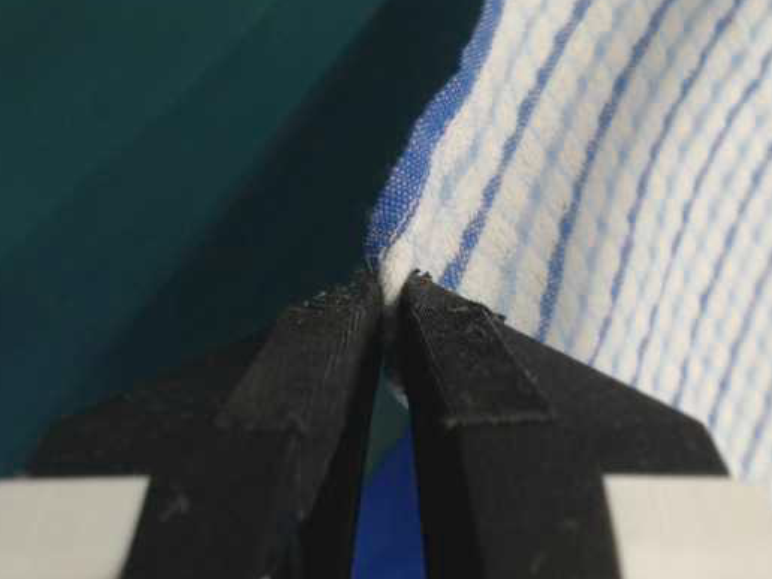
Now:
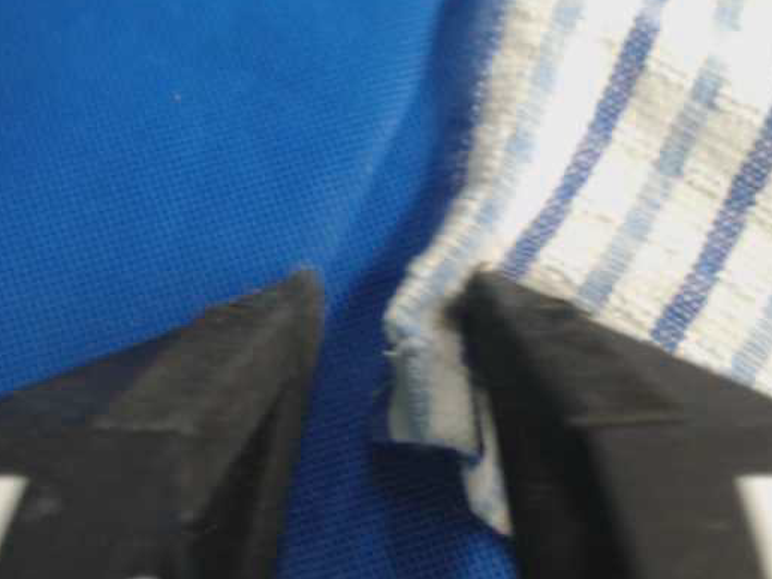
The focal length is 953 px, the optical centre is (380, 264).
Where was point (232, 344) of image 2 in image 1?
on the gripper
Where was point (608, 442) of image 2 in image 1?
on the gripper
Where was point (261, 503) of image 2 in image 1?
on the gripper
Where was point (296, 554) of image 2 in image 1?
on the gripper
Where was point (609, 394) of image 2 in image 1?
on the gripper
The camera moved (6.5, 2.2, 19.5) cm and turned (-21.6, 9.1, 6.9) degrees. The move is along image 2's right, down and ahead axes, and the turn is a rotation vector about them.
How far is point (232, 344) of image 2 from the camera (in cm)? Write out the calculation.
Match in image 1: it moves with the camera, so can't triangulate
Depth ≈ 9.3 cm
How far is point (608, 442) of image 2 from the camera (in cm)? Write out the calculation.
Match in image 1: it moves with the camera, so can't triangulate
Depth ≈ 6.8 cm
